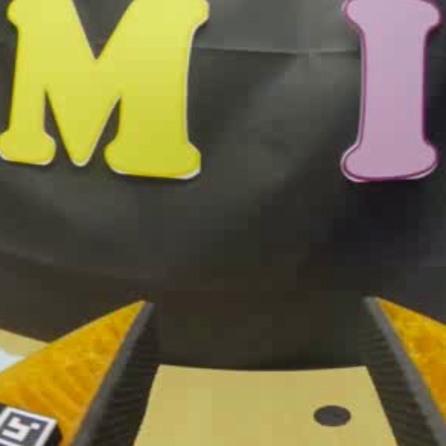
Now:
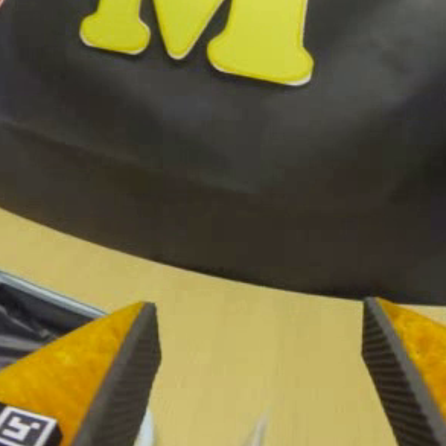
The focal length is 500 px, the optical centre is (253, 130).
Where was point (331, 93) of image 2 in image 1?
[220, 181]
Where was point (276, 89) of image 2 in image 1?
[170, 183]
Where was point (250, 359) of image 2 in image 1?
[187, 433]
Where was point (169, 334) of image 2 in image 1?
hidden
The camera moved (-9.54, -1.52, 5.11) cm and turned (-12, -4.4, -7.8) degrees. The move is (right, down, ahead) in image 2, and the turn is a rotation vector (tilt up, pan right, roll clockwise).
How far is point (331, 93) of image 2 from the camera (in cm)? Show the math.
Match in image 1: (220, 181)
Lens distortion: too large to triangulate
Depth ≈ 70.3 cm
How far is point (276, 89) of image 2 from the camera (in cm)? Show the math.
Match in image 1: (170, 183)
Lens distortion: too large to triangulate
Depth ≈ 71.7 cm
